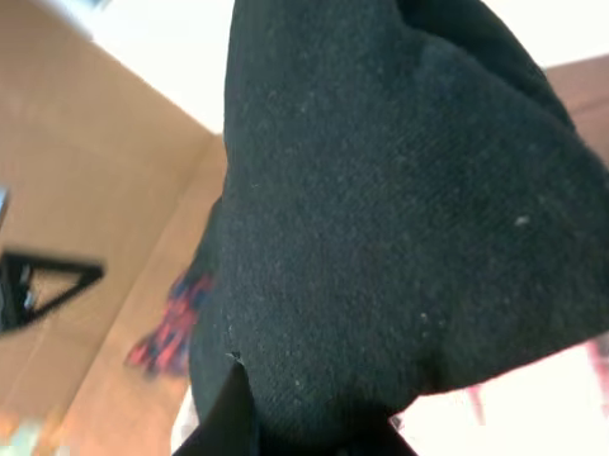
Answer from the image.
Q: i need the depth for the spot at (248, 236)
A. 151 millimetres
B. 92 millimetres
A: B
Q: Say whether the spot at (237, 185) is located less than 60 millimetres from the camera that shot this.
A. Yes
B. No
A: B
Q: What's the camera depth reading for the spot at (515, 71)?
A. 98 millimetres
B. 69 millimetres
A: A
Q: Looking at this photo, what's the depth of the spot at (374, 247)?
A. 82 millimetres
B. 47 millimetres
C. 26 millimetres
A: A
